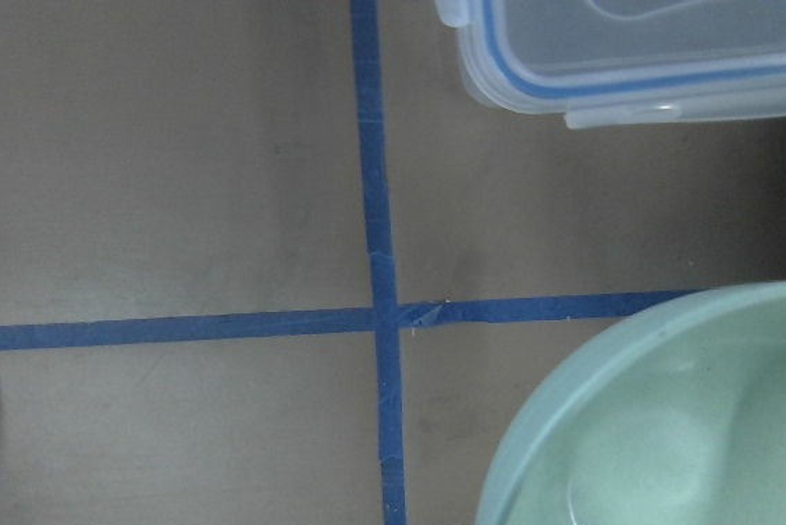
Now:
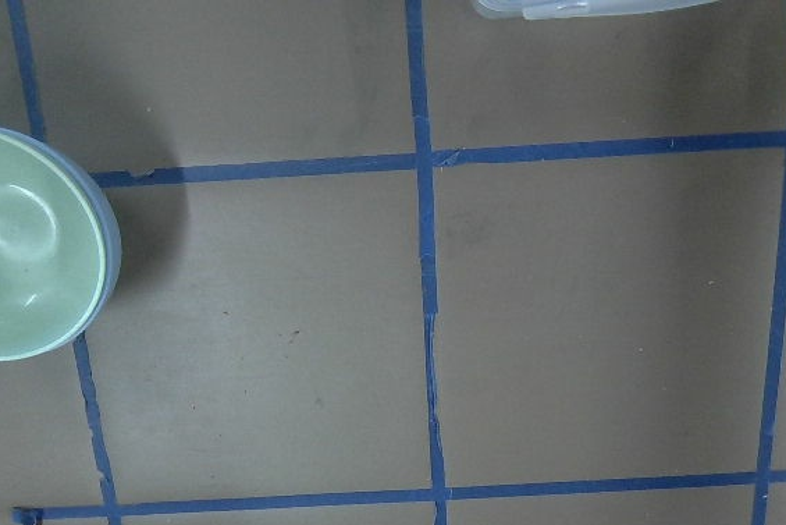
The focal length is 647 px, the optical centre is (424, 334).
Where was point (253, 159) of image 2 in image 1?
[110, 316]
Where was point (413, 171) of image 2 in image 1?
[369, 335]
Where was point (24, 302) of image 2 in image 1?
out of view
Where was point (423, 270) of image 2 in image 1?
[384, 479]
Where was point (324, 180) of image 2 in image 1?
[227, 347]
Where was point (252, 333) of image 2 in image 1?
out of view
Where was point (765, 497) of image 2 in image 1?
out of view
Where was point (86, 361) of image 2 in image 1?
out of view
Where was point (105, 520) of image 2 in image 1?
out of view
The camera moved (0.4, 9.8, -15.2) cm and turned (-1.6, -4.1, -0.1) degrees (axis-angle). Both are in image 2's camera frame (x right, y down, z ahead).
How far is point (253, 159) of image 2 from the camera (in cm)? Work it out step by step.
Same point in image 1: (110, 316)
Lens distortion: small
With the camera's turn undone = (110, 316) rotated by (1.6, 4.1, 0.1) degrees = (165, 298)
Disparity in y = 298 - 159 = 139 px
Pixels from centre = 298 - 334 = -36 px
Depth = (focal length * move down - pixels from centre * move ahead) / disparity = (647 * 9.8 - (-36) * (-15.2)) / 139 = (6340.6 - 547.2) / 139 = 5793.4 / 139 = 41.7 cm
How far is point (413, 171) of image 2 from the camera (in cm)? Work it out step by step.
Same point in image 1: (369, 335)
Lens distortion: small
With the camera's turn undone = (369, 335) rotated by (1.6, 4.1, 0.1) degrees = (415, 317)
Disparity in y = 317 - 171 = 146 px
Pixels from centre = 317 - 334 = -17 px
Depth = (focal length * move down - pixels from centre * move ahead) / disparity = (647 * 9.8 - (-17) * (-15.2)) / 146 = (6340.6 - 258.4) / 146 = 6082.2 / 146 = 41.7 cm
